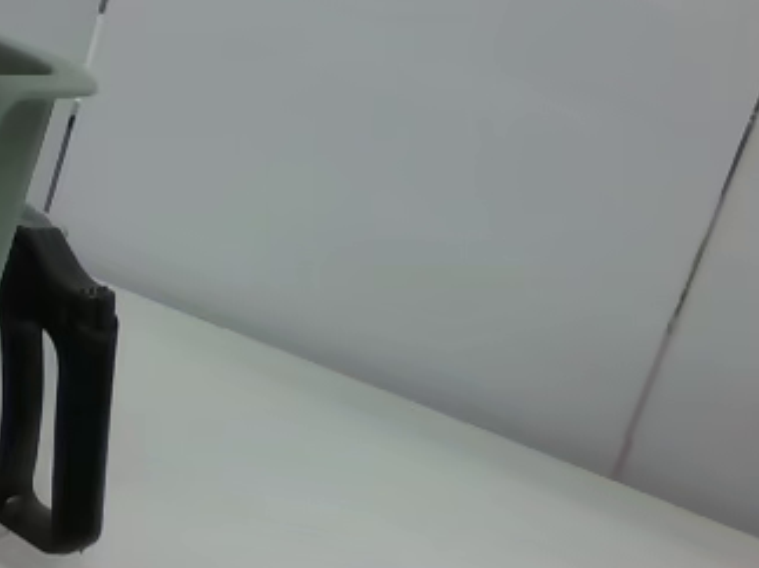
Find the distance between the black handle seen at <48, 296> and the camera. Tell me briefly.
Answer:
It's about 47.4 centimeters away.
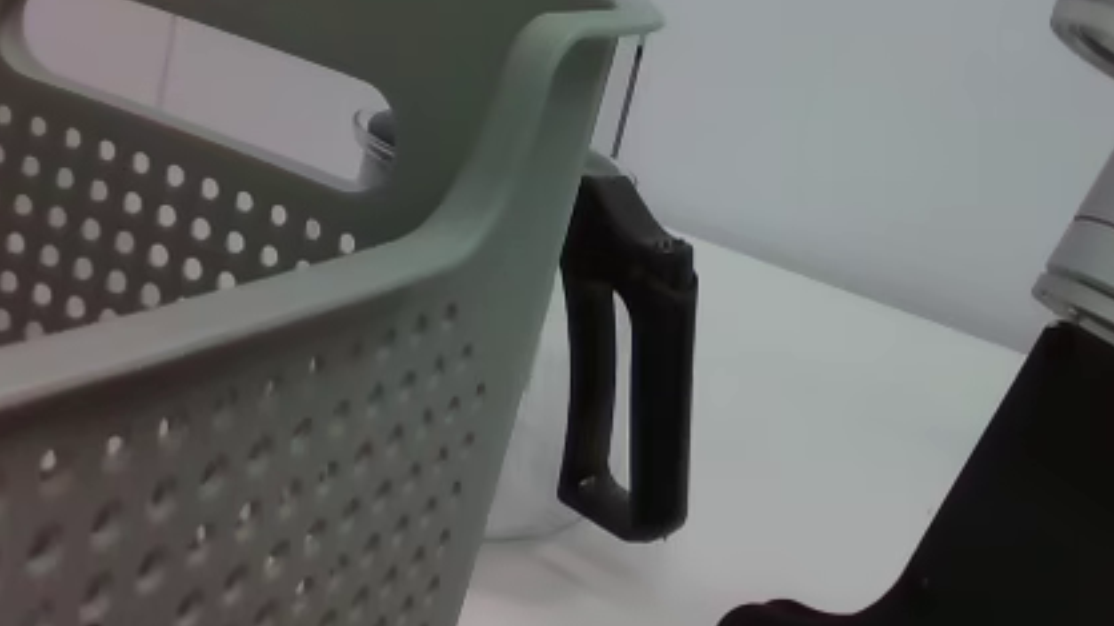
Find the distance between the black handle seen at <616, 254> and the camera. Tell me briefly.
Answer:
It's about 48.0 centimeters away.
